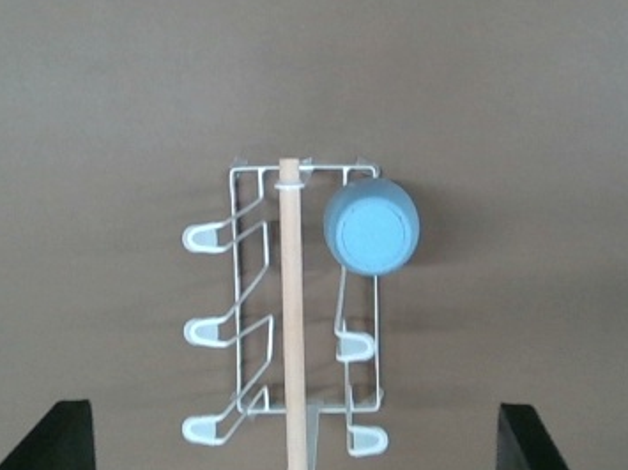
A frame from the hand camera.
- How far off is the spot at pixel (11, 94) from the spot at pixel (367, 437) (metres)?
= 0.439
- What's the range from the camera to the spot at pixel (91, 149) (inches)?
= 25.0
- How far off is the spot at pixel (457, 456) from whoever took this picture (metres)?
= 0.663
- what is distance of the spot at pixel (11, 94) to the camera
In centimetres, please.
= 63.1
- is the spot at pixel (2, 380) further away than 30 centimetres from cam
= yes
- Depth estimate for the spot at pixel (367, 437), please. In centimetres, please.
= 49.5
